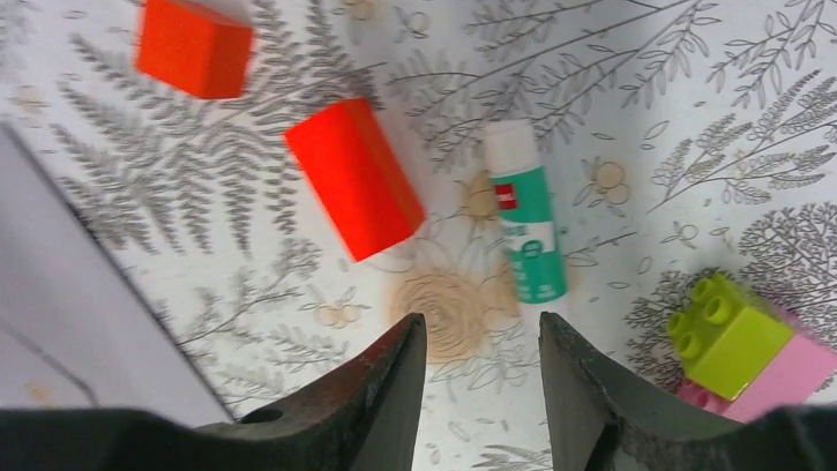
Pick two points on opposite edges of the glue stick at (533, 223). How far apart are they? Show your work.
True span: about 1.7 cm
Edge pixels: (502, 230), (552, 219)
Span in the image = sqrt((552 - 502)^2 + (230 - 219)^2) = 51 px
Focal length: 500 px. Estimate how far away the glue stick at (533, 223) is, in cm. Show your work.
Depth = focal length * true span / span in the image = 500 * 1.7 / 51 = 16.7 cm
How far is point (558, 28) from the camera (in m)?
0.166
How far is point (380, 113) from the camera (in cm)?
18.2
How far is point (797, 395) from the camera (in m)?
0.167
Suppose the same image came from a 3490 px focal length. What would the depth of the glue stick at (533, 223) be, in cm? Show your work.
Depth = focal length * true span / span in the image = 3490 * 1.7 / 51 = 116.3 cm
